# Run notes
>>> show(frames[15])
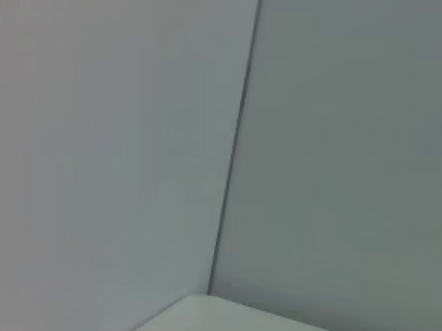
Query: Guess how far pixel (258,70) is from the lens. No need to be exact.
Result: 825 mm
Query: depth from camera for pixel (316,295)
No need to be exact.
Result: 843 mm
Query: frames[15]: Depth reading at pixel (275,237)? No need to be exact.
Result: 847 mm
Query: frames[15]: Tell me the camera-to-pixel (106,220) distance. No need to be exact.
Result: 647 mm
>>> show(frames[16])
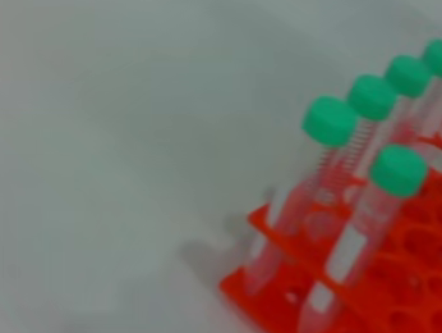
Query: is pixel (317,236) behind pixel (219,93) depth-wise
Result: No
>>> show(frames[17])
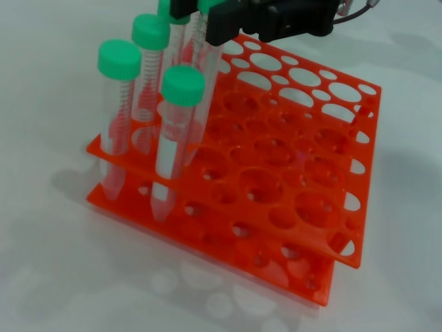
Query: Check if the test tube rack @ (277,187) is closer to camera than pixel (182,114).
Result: No
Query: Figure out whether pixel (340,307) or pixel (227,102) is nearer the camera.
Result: Pixel (340,307)
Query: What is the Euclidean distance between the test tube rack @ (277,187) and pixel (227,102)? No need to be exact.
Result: 93 mm
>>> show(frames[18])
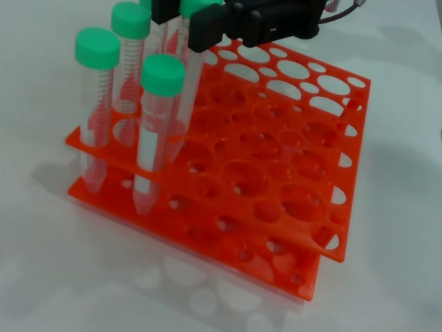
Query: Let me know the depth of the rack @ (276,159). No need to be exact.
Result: 276 mm
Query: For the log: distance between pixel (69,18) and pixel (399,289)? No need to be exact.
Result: 378 mm
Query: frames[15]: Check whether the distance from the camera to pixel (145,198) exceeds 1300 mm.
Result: No
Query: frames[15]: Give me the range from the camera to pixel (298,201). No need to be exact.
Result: 834 mm
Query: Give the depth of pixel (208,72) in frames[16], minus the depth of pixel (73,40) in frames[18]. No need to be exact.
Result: 140 mm
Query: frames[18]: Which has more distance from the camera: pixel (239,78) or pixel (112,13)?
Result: Pixel (239,78)
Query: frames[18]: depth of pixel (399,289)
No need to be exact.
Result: 293 mm
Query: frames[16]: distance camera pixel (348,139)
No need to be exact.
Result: 319 mm
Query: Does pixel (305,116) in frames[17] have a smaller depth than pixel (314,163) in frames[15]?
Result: Yes
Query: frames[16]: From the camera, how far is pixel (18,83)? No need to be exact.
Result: 462 mm
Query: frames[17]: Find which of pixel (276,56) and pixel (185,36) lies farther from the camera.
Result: Pixel (276,56)
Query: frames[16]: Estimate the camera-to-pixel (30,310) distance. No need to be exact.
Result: 343 mm
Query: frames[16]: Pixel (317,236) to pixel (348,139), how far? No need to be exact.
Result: 74 mm
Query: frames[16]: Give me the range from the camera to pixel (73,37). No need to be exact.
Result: 516 mm
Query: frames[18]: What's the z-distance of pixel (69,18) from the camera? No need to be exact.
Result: 420 mm
